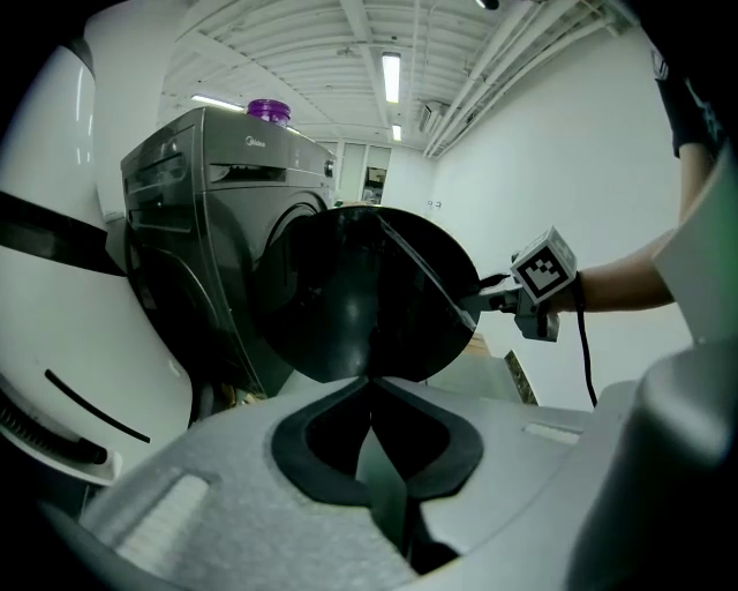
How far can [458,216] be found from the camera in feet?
7.648

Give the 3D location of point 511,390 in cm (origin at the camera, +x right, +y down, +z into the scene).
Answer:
(82.8, 55.7, 76.2)

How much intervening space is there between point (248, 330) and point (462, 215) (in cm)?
273.0

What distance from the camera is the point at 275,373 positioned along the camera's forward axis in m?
0.553

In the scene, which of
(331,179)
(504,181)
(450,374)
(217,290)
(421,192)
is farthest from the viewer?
(421,192)

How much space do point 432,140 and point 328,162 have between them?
4.314 metres

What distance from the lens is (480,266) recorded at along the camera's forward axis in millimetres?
1576

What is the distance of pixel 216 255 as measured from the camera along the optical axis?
242 mm

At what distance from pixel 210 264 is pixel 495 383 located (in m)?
1.284

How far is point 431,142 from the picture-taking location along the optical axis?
3.224 metres

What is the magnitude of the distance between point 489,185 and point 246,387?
2614 mm

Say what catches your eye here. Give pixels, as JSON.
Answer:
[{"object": "purple-capped container", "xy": [269, 110]}, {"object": "door", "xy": [370, 289]}]

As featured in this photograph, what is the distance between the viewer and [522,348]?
855 millimetres

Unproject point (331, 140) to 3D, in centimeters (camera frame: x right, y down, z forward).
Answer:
(-119.1, -504.9, 454.0)

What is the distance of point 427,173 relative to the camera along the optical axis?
4360mm

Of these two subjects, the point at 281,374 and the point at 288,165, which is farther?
the point at 281,374

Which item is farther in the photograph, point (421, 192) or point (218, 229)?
point (421, 192)

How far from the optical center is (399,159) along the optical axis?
4.379m
